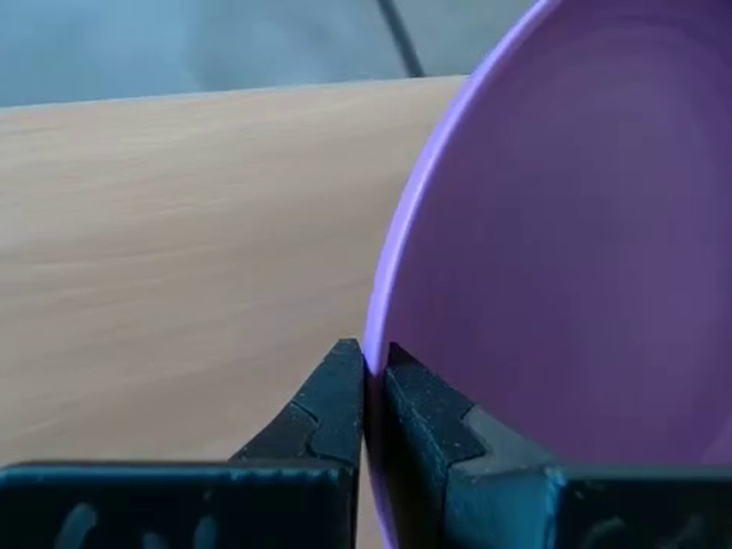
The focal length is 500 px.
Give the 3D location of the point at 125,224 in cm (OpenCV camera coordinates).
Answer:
(-8.0, -1.7, 15.9)

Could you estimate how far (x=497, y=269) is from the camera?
0.119 meters

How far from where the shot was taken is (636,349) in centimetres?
14.7

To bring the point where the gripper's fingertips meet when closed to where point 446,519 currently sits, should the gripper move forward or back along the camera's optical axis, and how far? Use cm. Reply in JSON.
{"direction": "back", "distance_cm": 4.8}

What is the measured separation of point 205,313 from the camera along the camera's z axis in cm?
16.2

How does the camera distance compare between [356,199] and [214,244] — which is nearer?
[214,244]

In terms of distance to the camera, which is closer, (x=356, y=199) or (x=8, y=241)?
(x=8, y=241)

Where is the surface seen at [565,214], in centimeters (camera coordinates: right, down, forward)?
(4.8, -1.5, 12.4)

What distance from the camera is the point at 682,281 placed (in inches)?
5.85

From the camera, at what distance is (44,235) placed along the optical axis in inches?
5.78

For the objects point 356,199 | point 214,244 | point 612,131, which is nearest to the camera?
point 612,131

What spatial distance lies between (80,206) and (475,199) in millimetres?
125

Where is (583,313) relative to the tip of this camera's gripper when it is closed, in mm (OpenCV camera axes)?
(56, -10, 26)

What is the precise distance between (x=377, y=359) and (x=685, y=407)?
4.71 inches

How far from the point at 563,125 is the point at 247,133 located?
12.0 centimetres

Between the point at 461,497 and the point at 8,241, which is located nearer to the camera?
the point at 461,497

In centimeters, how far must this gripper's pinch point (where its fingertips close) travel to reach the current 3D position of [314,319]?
7.3

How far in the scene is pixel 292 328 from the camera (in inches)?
6.86

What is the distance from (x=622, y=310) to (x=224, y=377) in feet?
0.396

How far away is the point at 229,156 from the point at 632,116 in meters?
0.131

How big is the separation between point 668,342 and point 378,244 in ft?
0.339

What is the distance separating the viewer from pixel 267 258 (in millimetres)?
178

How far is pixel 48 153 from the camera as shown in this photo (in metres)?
0.154

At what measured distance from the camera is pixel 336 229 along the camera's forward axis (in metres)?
0.195

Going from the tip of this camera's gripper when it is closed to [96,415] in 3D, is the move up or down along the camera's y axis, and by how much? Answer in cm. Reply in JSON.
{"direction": "down", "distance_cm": 2.2}

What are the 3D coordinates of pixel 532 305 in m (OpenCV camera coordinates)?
(0.042, 0.008, 0.127)

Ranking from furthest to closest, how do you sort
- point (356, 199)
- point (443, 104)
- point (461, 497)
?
point (443, 104) > point (356, 199) > point (461, 497)
